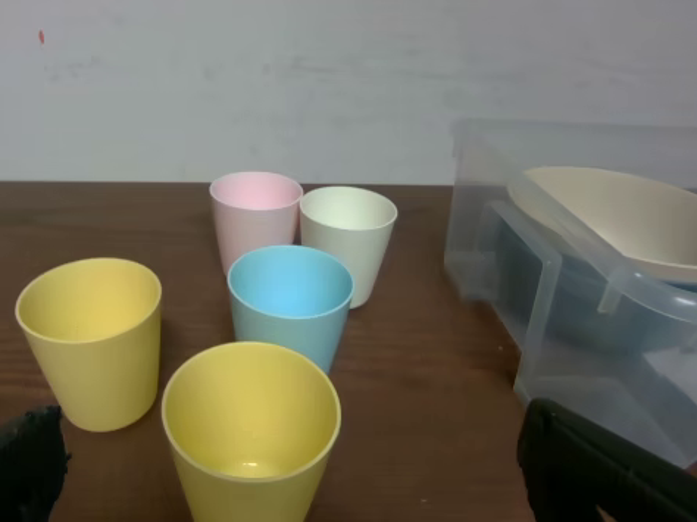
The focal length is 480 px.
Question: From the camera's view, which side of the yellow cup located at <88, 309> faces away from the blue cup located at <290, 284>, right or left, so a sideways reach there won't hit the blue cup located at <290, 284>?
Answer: left

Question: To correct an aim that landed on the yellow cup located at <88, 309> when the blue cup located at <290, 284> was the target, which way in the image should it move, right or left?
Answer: right

